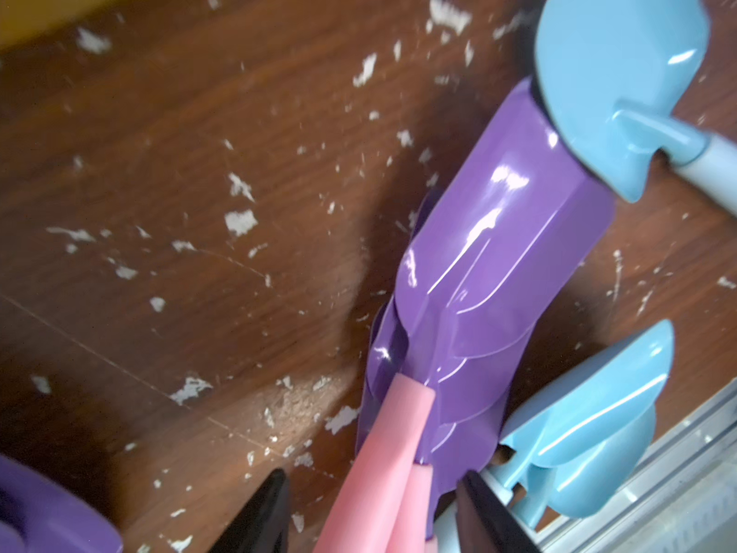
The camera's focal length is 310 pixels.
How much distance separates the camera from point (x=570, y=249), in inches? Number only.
5.0
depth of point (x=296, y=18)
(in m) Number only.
0.103
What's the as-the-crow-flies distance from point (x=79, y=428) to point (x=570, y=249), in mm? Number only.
195
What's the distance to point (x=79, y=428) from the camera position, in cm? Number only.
10.7
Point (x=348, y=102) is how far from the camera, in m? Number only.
0.111
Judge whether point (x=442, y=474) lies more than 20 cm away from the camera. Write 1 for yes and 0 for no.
0
